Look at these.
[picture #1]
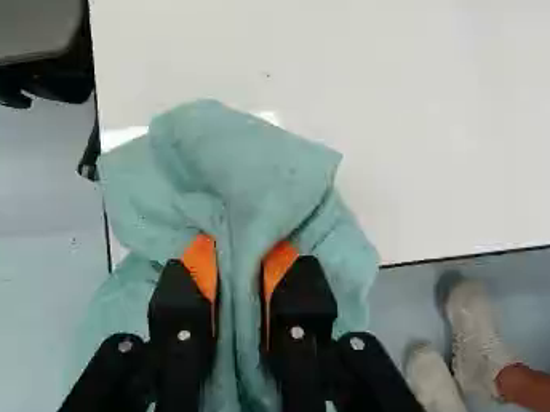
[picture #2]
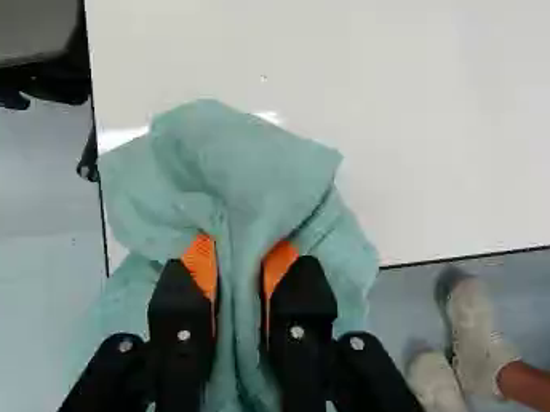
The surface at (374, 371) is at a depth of 12.0 cm.
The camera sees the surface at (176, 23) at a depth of 28.9 cm.
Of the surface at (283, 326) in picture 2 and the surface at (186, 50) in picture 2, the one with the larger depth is the surface at (186, 50) in picture 2.
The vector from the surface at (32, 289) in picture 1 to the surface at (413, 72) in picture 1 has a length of 114.5 cm.
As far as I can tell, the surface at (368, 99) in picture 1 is 29.2 cm from the camera.
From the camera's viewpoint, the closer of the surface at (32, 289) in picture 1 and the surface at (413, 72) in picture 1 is the surface at (413, 72) in picture 1.
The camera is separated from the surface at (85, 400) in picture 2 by 10.5 cm.
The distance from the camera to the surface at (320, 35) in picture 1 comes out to 29.3 cm.
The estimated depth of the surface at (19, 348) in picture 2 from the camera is 104.1 cm.
